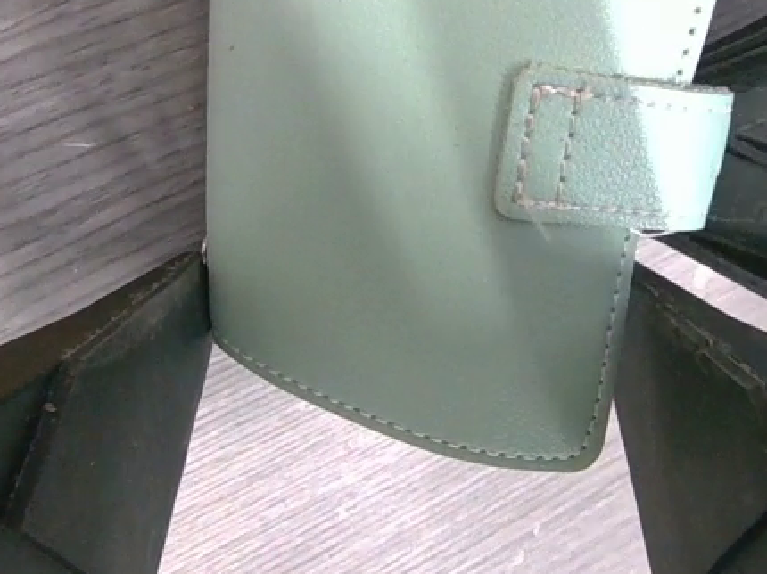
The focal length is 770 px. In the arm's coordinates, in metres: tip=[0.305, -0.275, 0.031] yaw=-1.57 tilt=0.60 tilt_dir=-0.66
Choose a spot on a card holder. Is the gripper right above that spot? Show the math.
Card holder: pixel (427, 102)
Where the gripper would land: (400, 269)
Gap right in the image ≈ -0.005 m (measured in the arm's xy plane; from this camera angle, the point appears right of the landing spot)
Gap up in the image ≈ 0.042 m
Image right, in the arm's axes = (cos(yaw), sin(yaw)) = (cos(-1.57), sin(-1.57)) = (0.001, -1.000)
Image up, in the arm's axes = (-sin(yaw), cos(yaw)) = (1.000, 0.001)
Move = gap right · image right + gap up · image up = -0.005 · (0.001, -1.000) + 0.042 · (1.000, 0.001) = (0.042, 0.005) m
Goal = tip + move = (0.305, -0.275) + (0.042, 0.005) = (0.347, -0.270) m
Length of the move = √(0.042² + 0.005²) = 0.042 m
Lined up (within 0.02 m)? 0.042 ≥ 0.02, so no
